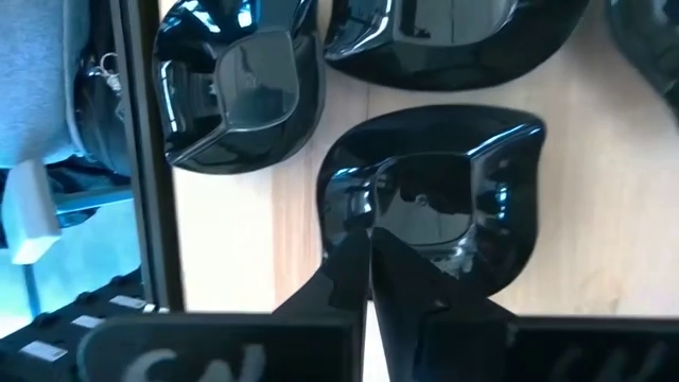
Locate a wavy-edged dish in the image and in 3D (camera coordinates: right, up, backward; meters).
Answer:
(446, 202), at (0.044, -0.005, -0.138)

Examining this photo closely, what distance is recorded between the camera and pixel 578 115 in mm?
139

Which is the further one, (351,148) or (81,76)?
(81,76)

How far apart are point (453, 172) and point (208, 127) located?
112 mm

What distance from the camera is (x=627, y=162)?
0.136 meters

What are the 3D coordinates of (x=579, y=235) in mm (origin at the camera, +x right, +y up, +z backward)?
(103, -19, -145)

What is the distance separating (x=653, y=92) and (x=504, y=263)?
8.5cm

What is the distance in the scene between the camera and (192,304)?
0.221 m

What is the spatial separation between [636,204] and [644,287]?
0.035m

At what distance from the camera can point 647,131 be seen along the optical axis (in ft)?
0.434

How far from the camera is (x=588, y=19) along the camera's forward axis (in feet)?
0.429

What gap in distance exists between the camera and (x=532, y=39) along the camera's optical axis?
0.120 metres

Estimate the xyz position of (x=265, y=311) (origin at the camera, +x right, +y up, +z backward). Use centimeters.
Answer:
(-4.2, -7.1, -20.1)

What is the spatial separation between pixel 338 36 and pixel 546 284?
139 mm

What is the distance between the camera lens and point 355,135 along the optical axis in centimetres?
14.1

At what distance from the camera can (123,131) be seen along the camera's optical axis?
1.339ft

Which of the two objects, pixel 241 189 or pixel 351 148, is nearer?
pixel 351 148

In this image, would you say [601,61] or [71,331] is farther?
[71,331]
